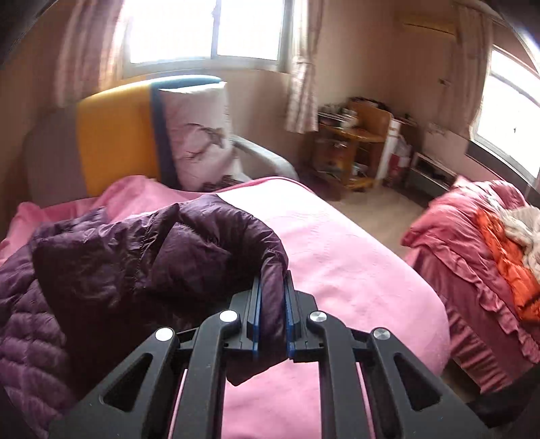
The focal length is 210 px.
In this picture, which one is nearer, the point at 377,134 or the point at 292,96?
the point at 292,96

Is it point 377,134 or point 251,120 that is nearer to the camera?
point 251,120

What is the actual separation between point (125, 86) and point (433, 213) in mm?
1486

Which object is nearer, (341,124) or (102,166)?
(102,166)

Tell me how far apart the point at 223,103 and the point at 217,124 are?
0.14m

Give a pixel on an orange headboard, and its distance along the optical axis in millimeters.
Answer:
(115, 135), 704 millimeters

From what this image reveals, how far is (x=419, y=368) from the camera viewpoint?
4.0cm

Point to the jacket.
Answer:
[118,257]

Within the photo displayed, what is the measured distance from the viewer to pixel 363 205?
1.65 meters

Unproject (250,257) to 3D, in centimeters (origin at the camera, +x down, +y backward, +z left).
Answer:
(1.7, -11.5, 1.1)

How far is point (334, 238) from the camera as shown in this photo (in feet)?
1.26

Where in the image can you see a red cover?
(473,263)

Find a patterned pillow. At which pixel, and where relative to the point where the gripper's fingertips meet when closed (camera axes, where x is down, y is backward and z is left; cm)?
(199,135), offset (-44.4, -70.8, 31.7)

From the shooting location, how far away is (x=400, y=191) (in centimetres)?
199.6

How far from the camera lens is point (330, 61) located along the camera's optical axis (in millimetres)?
1376

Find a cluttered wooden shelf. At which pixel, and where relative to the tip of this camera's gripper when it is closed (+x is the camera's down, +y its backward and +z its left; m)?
[351,142], offset (-0.688, -1.309, -0.633)

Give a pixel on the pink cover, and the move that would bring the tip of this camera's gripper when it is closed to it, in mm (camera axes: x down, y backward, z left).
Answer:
[354,263], offset (28, -205, -145)

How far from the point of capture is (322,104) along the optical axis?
1.60 meters

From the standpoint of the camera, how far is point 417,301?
262 mm

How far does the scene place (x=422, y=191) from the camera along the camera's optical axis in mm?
2020

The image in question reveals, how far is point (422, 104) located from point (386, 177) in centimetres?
108.6

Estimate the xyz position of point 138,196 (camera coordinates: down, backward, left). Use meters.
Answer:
(-0.125, -0.733, 0.546)

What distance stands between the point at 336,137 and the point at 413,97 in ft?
4.49
